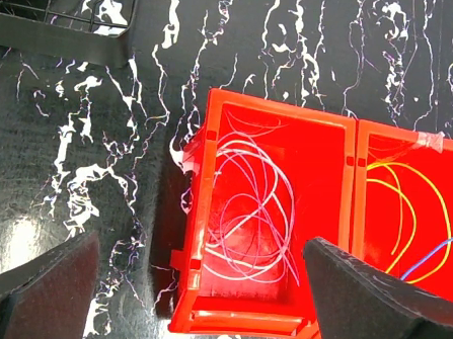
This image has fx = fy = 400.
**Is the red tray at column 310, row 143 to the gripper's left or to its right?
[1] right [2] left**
[1]

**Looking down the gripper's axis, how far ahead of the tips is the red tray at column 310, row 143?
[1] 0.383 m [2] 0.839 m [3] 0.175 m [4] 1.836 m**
[3]

